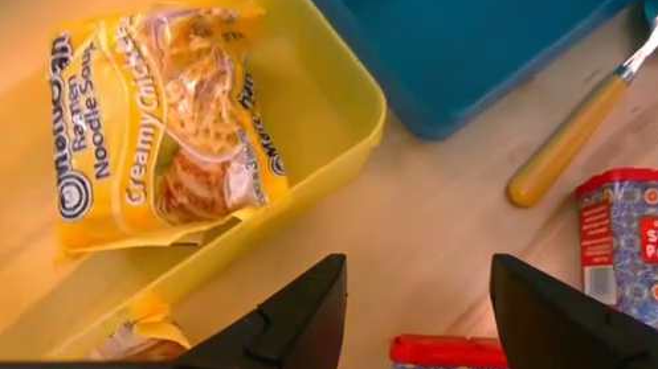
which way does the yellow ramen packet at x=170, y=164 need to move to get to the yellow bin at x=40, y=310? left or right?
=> Left
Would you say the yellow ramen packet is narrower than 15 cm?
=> Yes
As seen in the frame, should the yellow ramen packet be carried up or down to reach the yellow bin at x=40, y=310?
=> Down
